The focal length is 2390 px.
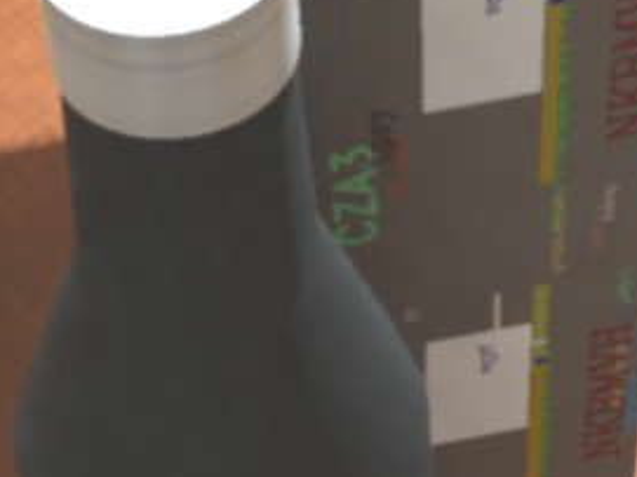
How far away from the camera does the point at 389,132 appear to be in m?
0.349

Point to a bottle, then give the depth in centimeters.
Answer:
[212,346], 30.3 centimeters

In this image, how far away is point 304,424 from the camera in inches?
12.35

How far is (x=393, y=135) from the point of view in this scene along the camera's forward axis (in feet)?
1.149

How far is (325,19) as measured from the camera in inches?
12.96

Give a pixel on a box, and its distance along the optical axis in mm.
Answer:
[468,27], 336 mm
